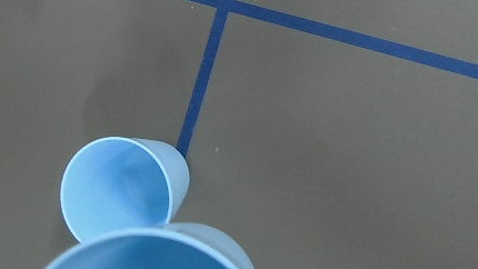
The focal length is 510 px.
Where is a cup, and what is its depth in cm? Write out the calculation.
Pixel: (122, 182)
Endpoints: (60, 197), (188, 170)
Size in pixels = sqrt((188 - 60)^2 + (197 - 170)^2) = 131 px
Real size ≈ 9.5 cm
Depth = focal length * real size / size in pixels = 510 * 9.5 / 131 = 37.0 cm
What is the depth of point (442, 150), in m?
0.374
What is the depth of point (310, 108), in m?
0.391
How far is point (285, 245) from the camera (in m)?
0.391
